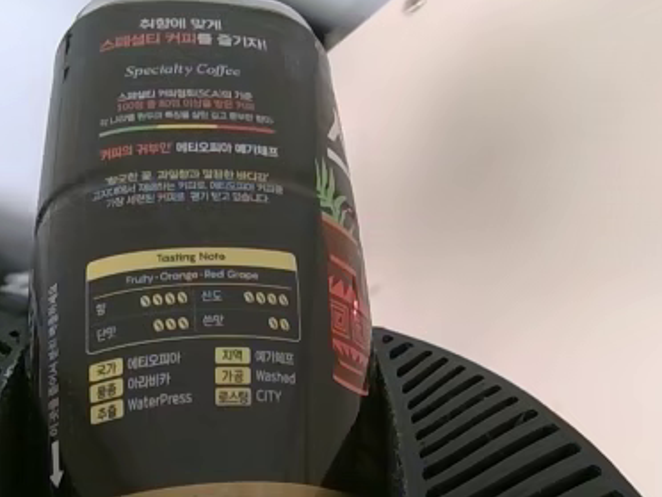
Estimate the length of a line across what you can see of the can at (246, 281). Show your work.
Actual size ≈ 5.3 cm
Edges: (33, 276), (366, 284)
Apparent size = √((366 − 33)² + (284 − 276)²) = 333 px
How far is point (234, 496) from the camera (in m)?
0.090
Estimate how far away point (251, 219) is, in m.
0.104
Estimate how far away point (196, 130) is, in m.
0.109
